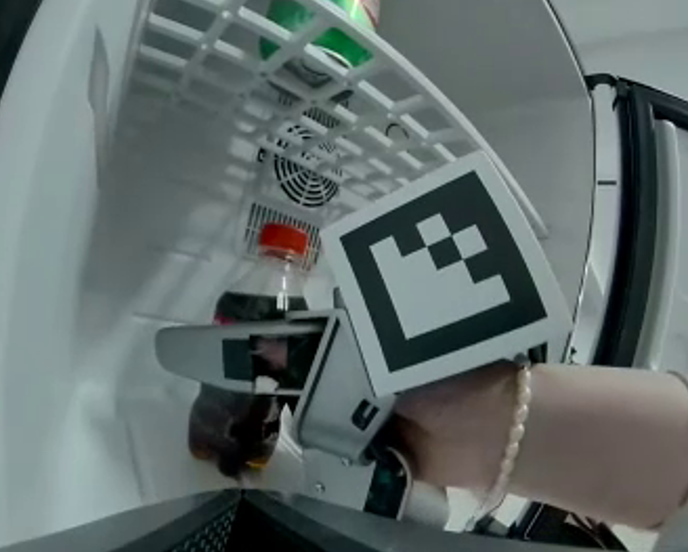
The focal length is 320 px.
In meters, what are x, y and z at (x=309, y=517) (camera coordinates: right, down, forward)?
(-0.006, 0.069, 0.076)

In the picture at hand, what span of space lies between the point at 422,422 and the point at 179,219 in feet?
0.75

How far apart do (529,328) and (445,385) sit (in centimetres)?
3.7

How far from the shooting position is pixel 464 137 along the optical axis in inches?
7.75

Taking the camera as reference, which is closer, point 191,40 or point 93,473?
point 191,40

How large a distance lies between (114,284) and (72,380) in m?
0.09

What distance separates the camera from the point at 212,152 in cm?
25.4

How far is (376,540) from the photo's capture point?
0.07m

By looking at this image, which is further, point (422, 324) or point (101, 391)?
point (101, 391)

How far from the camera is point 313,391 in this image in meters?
0.11

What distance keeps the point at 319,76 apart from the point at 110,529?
22.1 cm

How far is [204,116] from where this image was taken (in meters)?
0.24

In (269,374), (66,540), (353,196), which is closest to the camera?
(66,540)

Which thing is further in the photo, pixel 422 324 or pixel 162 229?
pixel 162 229

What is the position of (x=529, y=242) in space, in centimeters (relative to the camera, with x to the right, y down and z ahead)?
(5.6, -1.1, 9.7)

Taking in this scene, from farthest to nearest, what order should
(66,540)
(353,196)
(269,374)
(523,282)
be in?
1. (353,196)
2. (269,374)
3. (523,282)
4. (66,540)

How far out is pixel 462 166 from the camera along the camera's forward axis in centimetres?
10.8

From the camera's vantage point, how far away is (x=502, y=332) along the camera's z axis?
9.3 cm

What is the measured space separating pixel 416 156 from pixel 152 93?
318mm

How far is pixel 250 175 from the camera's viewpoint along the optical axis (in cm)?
28.1

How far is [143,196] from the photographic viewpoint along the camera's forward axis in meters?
0.21

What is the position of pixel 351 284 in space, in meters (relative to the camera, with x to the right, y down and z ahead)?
(0.003, 0.003, 0.111)

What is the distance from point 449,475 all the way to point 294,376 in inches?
3.03
